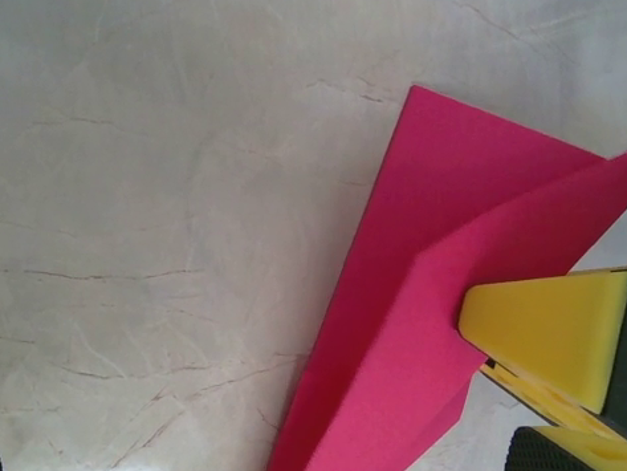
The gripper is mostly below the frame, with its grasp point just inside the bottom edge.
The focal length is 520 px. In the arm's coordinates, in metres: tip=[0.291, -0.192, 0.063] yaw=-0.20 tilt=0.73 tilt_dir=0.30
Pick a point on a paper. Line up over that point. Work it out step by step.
Paper: pixel (483, 199)
Going straight down, the gripper lands at: (135, 382)
Gap right in the image ≈ 0.122 m
Gap up in the image ≈ 0.043 m
Image right, in the arm's axes = (cos(yaw), sin(yaw)) = (cos(-0.20), sin(-0.20)) = (0.980, -0.199)
Image up, in the arm's axes = (-sin(yaw), cos(yaw)) = (0.199, 0.980)
Move = gap right × image right + gap up × image up = 0.122 × (0.980, -0.199) + 0.043 × (0.199, 0.980) = (0.128, 0.018) m
Target = tip + move = (0.291, -0.192) + (0.128, 0.018) = (0.419, -0.174) m
Length of the move = √(0.128² + 0.018²) = 0.129 m
Lined up already (within 0.02 m)? 0.129 ≥ 0.02, so no
